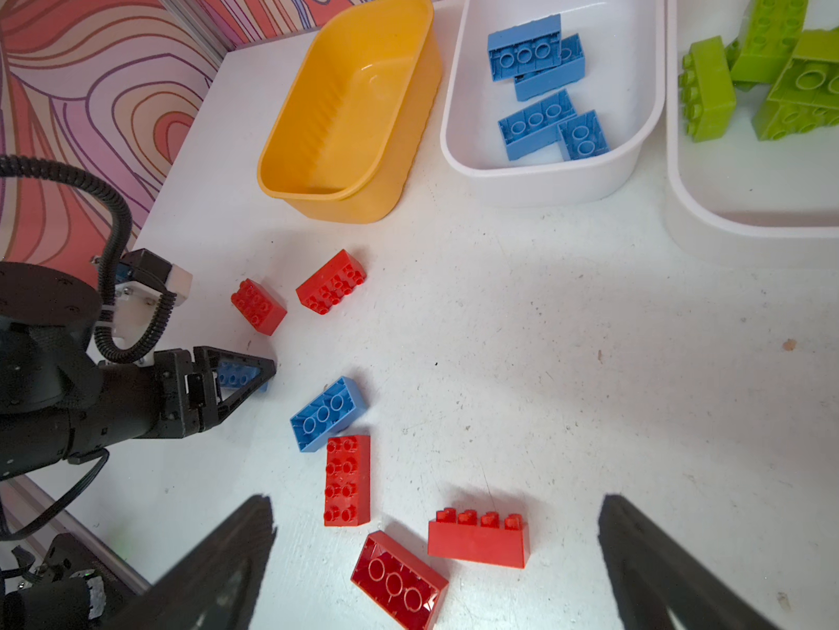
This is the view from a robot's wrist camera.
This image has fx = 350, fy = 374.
If someone wants to set a spoon beside the red lego at (341, 274) on the same side as the gripper, which side, right or left, in the camera's view should they use? Return JSON.

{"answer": "right"}

With a barrier placed midway between the blue studded plastic brick at (523, 49) and the red lego at (341, 274), which side of it in the image, right or left, would the arm reach to grab the blue studded plastic brick at (523, 49)? Return JSON.

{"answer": "right"}

Would a leftward sideways sweep of the gripper, in the camera's view, be the direction that could clip the blue studded plastic brick at (523, 49)? Return JSON.

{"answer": "no"}

A curtain is lowered over the photo from its top edge. Which of the blue studded plastic brick at (523, 49) or the red lego at (341, 274) gets covered first? Return JSON.

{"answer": "the blue studded plastic brick"}

Which image direction, right or left, takes a centred tool away from the white tub at (621, 27)? Return JSON.

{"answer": "left"}

